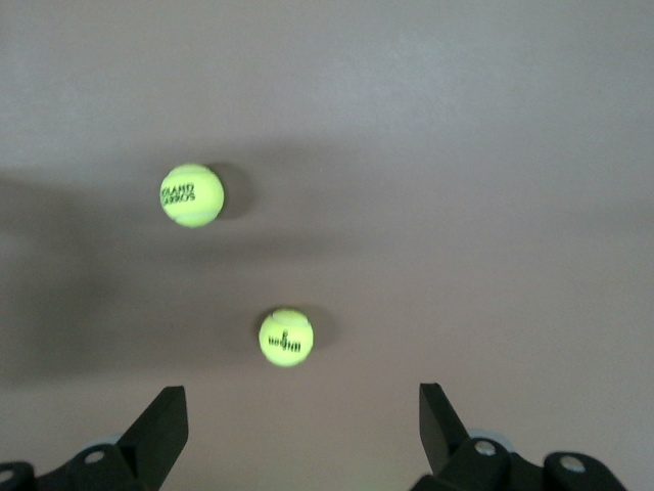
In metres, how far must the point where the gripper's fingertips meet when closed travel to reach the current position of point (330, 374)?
0.412

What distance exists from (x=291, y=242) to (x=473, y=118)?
0.259m

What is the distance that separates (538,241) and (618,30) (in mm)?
241

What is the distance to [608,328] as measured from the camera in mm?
531

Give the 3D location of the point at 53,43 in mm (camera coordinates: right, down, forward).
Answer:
(-300, -222, 427)

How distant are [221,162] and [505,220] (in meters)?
0.351

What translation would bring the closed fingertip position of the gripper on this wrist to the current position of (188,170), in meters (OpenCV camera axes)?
(-0.140, -0.142, 0.259)

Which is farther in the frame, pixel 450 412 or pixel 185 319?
pixel 185 319

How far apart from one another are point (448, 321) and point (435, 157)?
21.9 centimetres

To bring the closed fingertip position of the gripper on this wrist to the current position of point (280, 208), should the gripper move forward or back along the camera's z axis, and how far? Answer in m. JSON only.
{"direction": "forward", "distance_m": 0.319}

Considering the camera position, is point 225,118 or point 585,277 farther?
point 585,277

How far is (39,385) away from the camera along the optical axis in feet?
1.860

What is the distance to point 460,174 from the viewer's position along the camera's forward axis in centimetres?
46.8

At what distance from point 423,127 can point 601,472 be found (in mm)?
408

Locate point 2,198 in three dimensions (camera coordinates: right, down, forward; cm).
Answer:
(-40.1, -5.9, 48.1)

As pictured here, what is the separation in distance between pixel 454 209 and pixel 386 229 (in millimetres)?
85

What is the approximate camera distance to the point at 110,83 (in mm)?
439

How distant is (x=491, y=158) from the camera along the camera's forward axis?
1.514ft

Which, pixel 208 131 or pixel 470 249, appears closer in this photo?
pixel 208 131

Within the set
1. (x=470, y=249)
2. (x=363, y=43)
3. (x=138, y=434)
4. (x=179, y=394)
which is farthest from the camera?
(x=470, y=249)

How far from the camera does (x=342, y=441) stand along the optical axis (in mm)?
595

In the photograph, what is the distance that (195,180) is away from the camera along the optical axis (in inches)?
16.47

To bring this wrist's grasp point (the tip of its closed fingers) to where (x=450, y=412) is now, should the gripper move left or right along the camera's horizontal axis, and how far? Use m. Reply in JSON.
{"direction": "right", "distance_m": 0.049}

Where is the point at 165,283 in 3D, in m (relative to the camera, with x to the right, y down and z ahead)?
(-0.215, 0.048, 0.516)

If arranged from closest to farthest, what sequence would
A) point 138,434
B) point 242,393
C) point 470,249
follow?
point 138,434 → point 470,249 → point 242,393

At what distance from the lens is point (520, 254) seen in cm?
49.8

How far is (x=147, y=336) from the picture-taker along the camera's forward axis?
21.27 inches
